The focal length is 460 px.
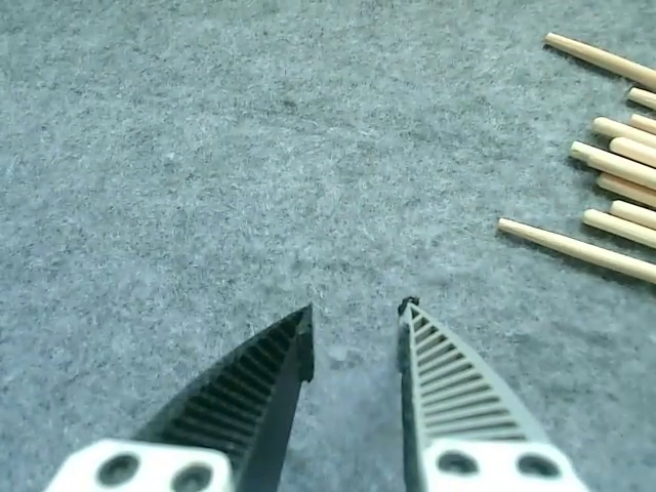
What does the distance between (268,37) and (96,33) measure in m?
0.107

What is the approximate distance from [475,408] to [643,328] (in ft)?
0.306

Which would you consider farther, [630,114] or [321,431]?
[630,114]

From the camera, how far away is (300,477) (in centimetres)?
15.1

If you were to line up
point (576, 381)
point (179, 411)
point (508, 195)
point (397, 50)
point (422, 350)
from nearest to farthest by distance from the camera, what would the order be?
point (179, 411) < point (422, 350) < point (576, 381) < point (508, 195) < point (397, 50)

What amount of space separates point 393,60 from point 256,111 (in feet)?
0.218

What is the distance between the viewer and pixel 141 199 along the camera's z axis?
20.9 cm

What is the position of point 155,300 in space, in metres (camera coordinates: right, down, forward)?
(-0.070, 0.023, 0.187)

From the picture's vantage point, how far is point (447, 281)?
0.546 ft

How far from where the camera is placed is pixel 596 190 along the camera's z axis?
0.169 meters

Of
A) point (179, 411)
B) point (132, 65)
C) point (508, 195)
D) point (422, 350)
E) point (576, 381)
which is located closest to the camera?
point (179, 411)

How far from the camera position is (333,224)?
0.605 feet

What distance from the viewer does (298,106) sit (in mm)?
212

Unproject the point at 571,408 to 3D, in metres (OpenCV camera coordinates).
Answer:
(0.075, 0.051, 0.143)

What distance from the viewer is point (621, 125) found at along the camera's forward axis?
170 mm

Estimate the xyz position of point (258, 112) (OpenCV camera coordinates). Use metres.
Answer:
(-0.032, -0.062, 0.215)

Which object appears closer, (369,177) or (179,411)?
(179,411)

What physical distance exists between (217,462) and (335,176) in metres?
0.137

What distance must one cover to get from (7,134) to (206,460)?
247 mm

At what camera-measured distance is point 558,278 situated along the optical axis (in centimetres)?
15.9

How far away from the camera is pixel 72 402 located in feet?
0.582

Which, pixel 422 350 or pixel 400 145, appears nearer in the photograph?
pixel 422 350

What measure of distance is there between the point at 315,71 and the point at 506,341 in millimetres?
146
